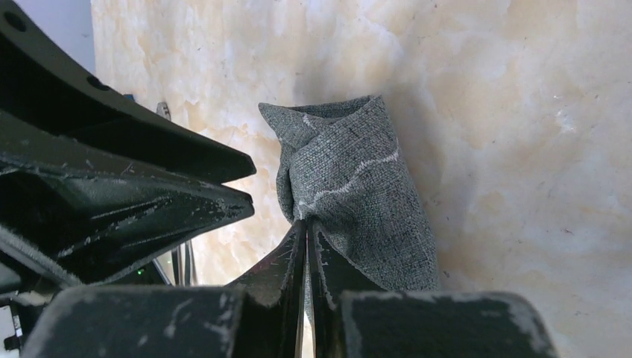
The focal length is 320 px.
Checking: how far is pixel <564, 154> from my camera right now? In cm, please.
Looks like 10.3 centimeters.
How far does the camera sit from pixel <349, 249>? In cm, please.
13.1 centimeters or so.
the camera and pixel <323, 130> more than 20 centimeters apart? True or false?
false
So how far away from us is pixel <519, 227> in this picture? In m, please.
That's 0.116 meters.
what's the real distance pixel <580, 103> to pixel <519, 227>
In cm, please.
roughly 4.5 centimeters
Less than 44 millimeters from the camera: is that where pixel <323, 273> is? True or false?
false
